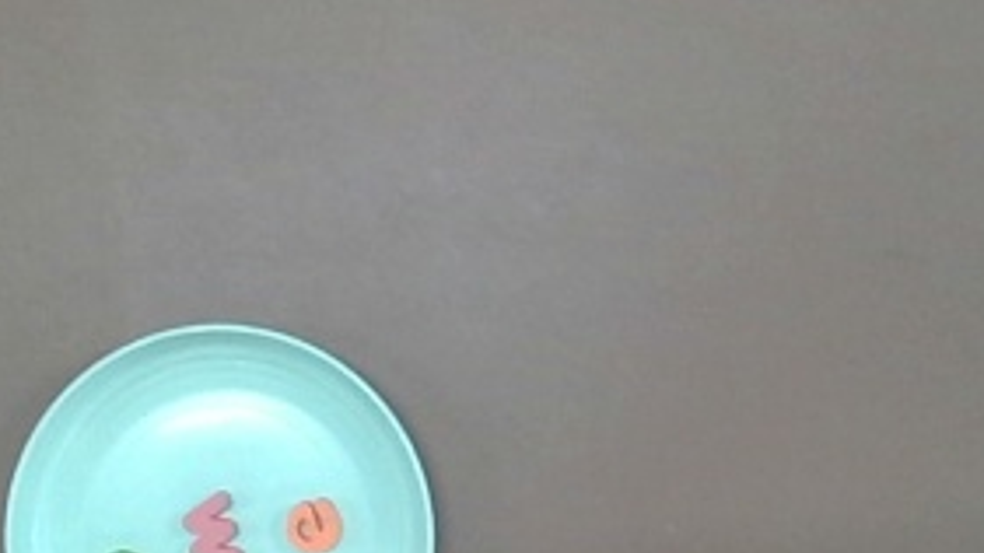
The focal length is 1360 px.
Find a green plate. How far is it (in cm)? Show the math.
Pixel: (215, 526)
Endpoints: (8, 539), (432, 539)
Size in pixels = 432 - 8 = 424 px
Real size ≈ 19.7 cm
Distance = focal length · real size / size in pixels = 1360 · 19.7 / 424 = 63.2 cm
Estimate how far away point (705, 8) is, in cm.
64.8
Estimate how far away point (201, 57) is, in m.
0.653
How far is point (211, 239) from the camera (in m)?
0.653
